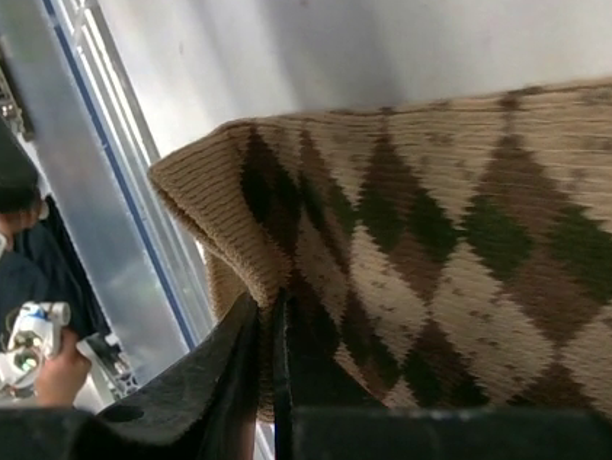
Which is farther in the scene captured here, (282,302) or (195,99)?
(195,99)

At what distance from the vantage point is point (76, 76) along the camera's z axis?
1.116ft

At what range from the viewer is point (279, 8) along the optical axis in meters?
0.136

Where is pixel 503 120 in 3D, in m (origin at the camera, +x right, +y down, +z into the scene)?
(0.029, -0.016, 0.084)

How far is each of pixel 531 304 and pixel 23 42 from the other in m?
0.510

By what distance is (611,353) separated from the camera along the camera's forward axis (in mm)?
79

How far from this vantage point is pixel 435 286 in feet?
0.338

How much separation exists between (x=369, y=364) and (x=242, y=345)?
31 millimetres

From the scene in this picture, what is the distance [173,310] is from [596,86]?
0.315 meters

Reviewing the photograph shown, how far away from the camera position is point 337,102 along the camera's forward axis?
131 mm

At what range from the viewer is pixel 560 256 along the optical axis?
0.080 meters

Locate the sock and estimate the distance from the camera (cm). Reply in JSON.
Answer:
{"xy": [510, 252], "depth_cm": 8.7}

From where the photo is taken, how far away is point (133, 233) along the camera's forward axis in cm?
36.9

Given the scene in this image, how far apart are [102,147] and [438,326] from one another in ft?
0.939

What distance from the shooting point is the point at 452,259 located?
0.098 metres

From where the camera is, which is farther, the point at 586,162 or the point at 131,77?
the point at 131,77

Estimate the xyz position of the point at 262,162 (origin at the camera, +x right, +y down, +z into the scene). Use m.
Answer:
(-0.011, -0.016, 0.139)
